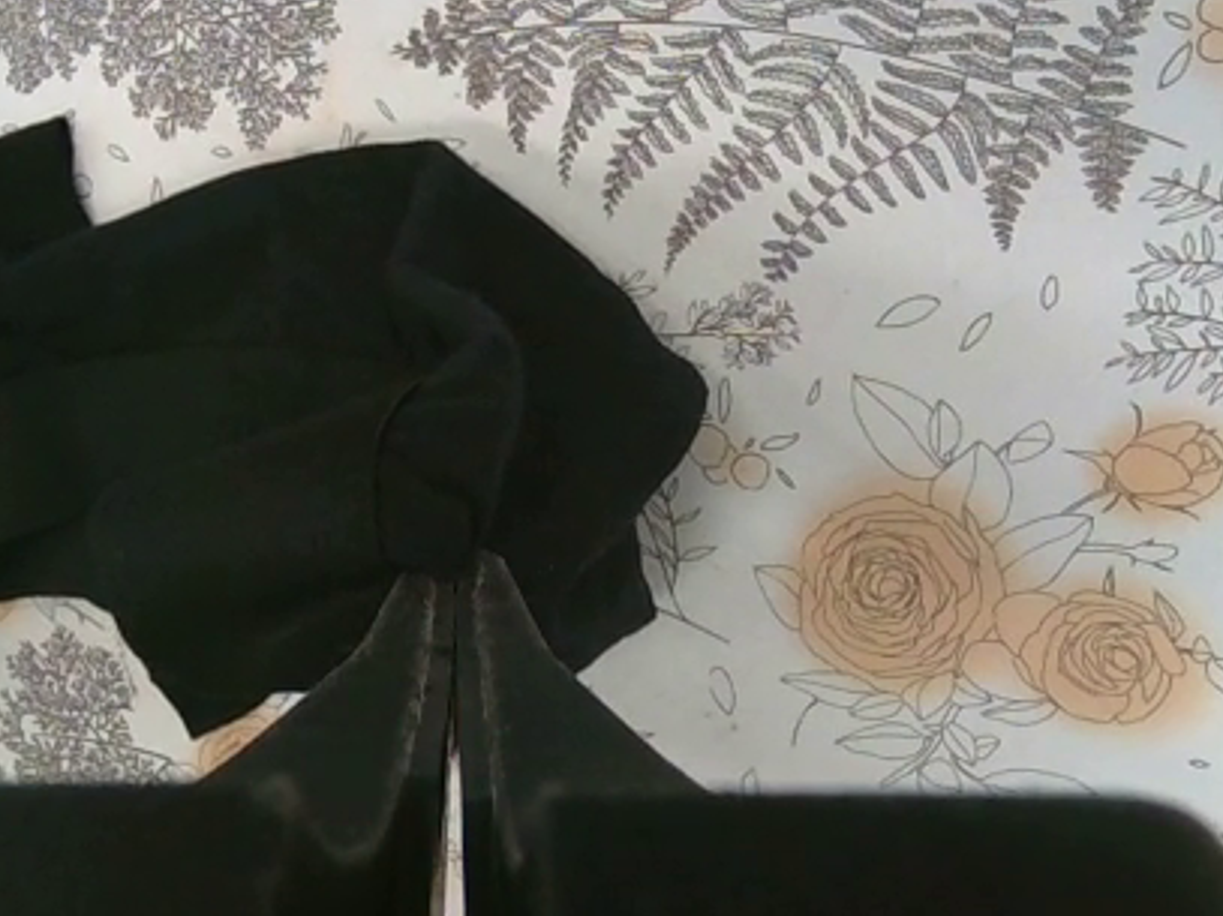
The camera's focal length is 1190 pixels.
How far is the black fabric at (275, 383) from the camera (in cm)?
29.7
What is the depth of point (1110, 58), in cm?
21.9
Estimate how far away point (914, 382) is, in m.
0.24
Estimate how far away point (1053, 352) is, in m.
0.23
